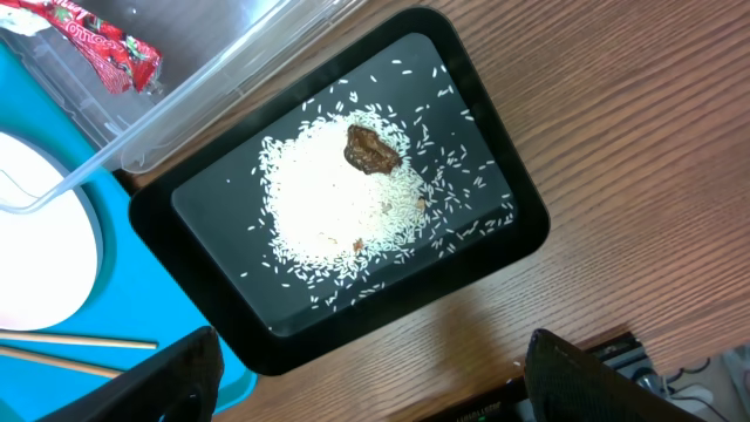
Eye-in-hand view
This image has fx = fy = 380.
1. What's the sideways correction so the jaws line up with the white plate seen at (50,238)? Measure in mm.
left: 286
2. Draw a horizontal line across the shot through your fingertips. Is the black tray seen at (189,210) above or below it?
Above
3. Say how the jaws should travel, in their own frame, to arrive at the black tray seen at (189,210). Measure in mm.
left: 157, then down: 63, then forward: 220
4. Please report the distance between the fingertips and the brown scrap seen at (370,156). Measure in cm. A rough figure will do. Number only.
20
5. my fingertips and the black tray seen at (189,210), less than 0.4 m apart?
Yes
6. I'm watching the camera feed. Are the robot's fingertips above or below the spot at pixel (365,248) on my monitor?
Below
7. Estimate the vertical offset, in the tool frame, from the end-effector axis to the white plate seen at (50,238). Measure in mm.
down: 91
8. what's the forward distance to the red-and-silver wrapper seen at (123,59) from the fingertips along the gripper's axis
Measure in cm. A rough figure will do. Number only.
18
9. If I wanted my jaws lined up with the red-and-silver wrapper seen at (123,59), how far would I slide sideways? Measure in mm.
left: 159
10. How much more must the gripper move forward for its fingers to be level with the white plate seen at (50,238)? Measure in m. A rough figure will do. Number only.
0.22
